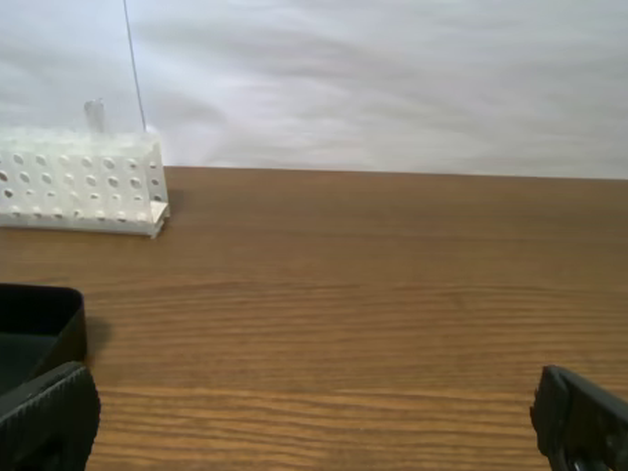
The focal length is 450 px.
sideways offset the tray at (2, 330) vs gripper
Use metres.
Left by 0.241 m.

How far in front of the end effector tip, along its axis, is the tray at (2, 330), in metres?
0.194 m.

